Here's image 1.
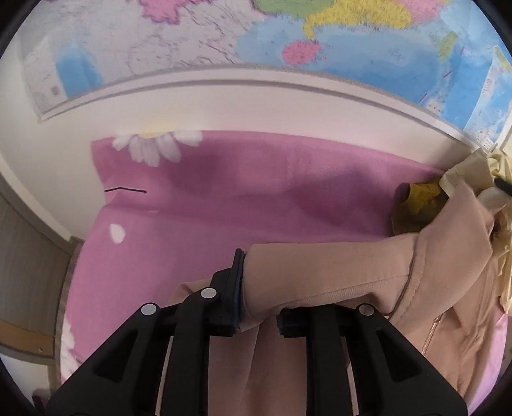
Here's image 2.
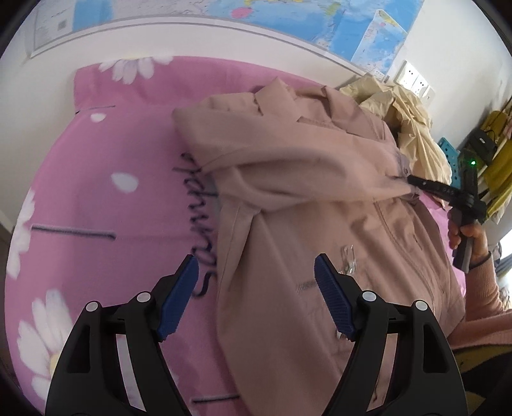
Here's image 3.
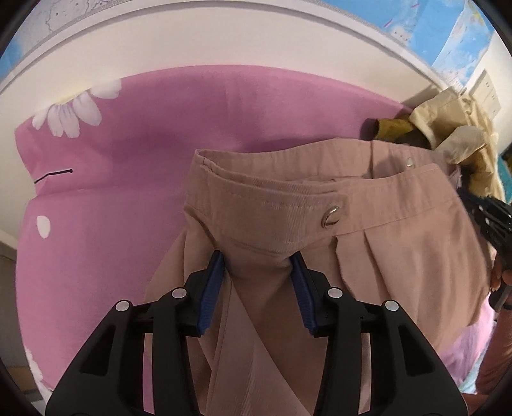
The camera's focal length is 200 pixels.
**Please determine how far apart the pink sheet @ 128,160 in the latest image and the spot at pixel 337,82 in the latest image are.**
261 millimeters

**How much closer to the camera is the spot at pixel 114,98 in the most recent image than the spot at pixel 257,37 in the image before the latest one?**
134 millimeters

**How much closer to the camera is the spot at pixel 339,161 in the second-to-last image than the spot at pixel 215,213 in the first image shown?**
84 millimeters

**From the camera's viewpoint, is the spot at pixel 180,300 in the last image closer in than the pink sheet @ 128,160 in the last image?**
Yep

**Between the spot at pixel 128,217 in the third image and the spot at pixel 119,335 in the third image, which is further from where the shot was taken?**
The spot at pixel 128,217 in the third image

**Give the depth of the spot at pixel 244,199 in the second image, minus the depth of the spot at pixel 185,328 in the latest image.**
103 millimeters

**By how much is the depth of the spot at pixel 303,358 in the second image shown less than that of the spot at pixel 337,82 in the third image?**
83 millimeters

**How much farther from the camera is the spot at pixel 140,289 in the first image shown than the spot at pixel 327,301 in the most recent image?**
113 millimeters

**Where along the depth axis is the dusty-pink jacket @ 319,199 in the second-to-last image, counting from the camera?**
186 millimeters

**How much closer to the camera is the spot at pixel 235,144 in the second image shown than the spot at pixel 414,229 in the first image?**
53 millimeters

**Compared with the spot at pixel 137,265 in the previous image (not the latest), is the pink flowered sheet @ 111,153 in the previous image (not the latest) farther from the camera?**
Yep

